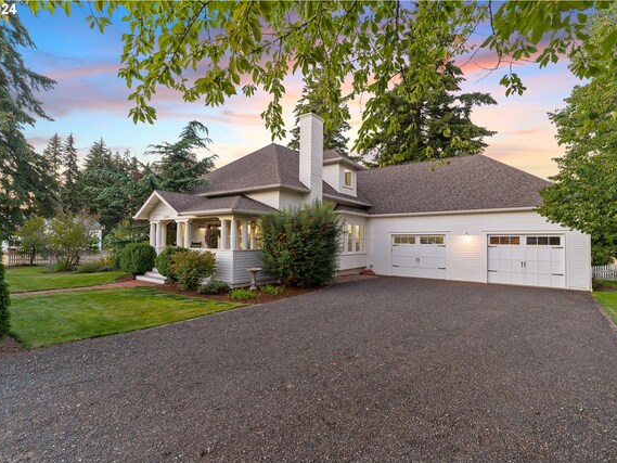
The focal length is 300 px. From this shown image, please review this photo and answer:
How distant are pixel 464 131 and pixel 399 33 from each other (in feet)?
86.4

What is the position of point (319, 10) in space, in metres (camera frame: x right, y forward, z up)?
(0.12, 3.09, 2.31)

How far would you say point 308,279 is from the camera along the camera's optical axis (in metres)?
11.4

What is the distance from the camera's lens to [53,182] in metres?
19.6

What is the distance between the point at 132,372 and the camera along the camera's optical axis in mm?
4245

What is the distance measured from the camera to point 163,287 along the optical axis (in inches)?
458

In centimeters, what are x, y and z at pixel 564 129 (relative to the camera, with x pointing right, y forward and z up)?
(1000, 1134, 397)

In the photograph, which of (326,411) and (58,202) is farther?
(58,202)

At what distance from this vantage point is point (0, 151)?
55.8 ft

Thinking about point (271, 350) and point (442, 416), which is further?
point (271, 350)

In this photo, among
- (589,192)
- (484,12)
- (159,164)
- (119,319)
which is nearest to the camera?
(484,12)

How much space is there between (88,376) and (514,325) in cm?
810

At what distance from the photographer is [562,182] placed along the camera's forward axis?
10715 millimetres

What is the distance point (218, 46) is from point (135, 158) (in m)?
45.6

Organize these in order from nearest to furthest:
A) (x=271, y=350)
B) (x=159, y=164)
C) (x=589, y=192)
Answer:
(x=271, y=350), (x=589, y=192), (x=159, y=164)

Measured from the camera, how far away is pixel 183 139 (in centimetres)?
1631

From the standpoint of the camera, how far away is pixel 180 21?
2674mm

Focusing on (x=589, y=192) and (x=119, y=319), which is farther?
(x=589, y=192)

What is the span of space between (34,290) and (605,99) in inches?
618

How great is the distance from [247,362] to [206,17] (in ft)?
14.4

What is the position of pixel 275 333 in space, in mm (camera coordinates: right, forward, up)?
(-653, 6046, -2077)

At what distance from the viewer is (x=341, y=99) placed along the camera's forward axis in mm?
4460

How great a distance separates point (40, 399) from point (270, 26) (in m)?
5.39
